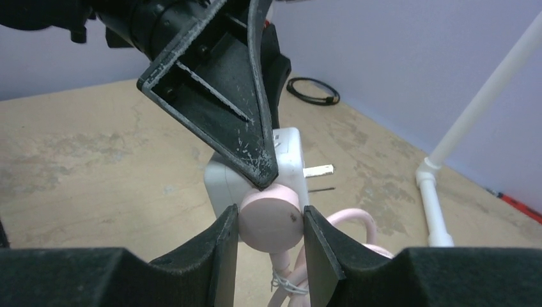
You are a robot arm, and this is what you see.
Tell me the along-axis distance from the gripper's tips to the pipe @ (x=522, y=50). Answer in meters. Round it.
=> 0.28 meters
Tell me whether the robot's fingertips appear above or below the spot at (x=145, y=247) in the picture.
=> above
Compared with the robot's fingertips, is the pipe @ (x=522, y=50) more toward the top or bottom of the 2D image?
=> top
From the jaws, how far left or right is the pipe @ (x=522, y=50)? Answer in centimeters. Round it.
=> 34 centimeters to the right
